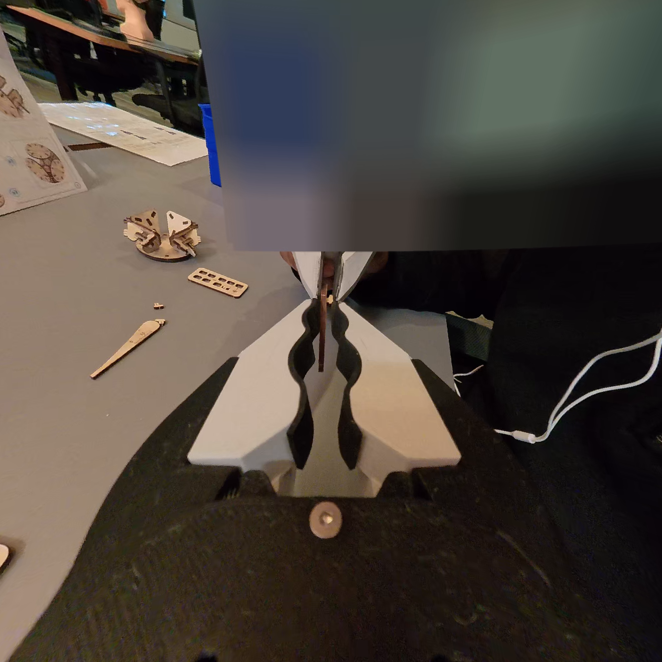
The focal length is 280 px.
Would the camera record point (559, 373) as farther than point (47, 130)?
No

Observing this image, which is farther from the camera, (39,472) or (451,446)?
(39,472)

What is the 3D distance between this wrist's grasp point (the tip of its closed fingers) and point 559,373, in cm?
17.2

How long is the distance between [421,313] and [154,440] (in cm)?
33.0

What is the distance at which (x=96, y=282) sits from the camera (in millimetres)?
237

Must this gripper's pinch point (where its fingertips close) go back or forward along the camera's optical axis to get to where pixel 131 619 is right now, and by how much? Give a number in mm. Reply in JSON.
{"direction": "back", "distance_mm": 113}

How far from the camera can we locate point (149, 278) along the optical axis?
26.0cm

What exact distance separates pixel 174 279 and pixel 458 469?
0.28 metres

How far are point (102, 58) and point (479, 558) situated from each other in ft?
9.08

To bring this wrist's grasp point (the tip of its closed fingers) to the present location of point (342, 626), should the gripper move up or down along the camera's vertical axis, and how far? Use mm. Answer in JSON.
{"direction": "down", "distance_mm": 56}

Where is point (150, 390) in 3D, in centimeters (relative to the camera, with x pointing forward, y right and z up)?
(18.4, -11.9, -4.0)

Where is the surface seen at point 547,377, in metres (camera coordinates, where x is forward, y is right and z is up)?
(0.201, 0.157, -0.034)

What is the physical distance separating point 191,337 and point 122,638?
8.18 inches

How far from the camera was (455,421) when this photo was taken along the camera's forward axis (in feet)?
0.24

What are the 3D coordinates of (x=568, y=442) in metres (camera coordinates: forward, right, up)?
(0.172, 0.147, -0.069)

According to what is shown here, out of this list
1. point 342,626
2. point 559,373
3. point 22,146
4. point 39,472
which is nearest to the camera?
point 342,626

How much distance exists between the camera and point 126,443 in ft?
0.52

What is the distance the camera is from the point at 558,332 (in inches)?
8.10

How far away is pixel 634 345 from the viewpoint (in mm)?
159

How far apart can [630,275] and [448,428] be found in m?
0.20

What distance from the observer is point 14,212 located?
273 millimetres

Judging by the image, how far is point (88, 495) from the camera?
0.14 meters

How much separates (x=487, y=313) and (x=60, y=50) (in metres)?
2.64

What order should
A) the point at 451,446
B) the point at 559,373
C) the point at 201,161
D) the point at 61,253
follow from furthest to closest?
1. the point at 201,161
2. the point at 61,253
3. the point at 559,373
4. the point at 451,446

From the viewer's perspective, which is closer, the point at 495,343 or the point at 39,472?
the point at 39,472

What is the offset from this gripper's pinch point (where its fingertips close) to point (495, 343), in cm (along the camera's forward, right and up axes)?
(11.2, 15.7, -2.6)

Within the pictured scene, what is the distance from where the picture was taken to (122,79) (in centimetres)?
186.9
